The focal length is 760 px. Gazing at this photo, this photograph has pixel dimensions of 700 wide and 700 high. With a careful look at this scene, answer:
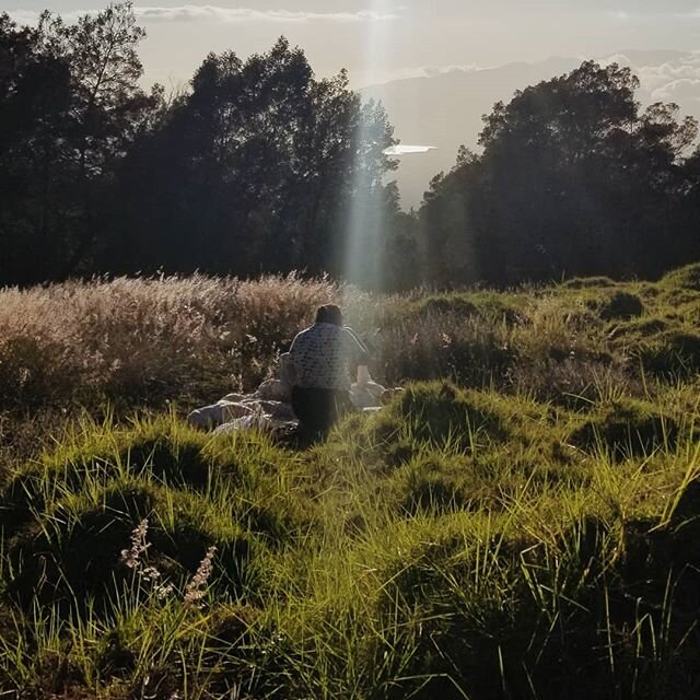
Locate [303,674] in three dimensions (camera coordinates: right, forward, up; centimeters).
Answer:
(-15, 240, -102)

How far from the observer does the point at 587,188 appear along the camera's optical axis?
2814 centimetres

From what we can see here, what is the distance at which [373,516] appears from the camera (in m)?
3.71

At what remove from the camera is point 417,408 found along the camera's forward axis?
5953 millimetres

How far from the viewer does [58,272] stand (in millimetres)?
25984

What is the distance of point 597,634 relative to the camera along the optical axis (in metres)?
2.38

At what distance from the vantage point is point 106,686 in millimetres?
2461

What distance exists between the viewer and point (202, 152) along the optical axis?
2855 centimetres

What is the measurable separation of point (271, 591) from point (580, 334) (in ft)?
22.5

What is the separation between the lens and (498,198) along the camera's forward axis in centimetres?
2892

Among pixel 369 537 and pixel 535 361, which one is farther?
pixel 535 361

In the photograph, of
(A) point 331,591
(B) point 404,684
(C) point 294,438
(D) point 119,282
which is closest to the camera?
(B) point 404,684

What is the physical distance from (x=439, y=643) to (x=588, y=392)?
4.83 m

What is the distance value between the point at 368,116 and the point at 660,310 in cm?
2251

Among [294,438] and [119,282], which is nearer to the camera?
[294,438]

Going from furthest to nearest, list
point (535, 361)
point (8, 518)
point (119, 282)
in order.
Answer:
point (119, 282) → point (535, 361) → point (8, 518)

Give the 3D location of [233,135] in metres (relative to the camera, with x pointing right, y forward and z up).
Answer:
(-4.50, 29.47, 8.30)

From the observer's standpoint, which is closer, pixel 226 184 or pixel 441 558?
pixel 441 558

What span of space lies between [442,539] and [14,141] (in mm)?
26335

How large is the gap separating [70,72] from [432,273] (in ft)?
48.3

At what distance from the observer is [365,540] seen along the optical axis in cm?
336

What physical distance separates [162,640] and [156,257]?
84.7 feet

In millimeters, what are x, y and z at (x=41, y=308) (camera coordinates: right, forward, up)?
(-3289, 8125, 437)
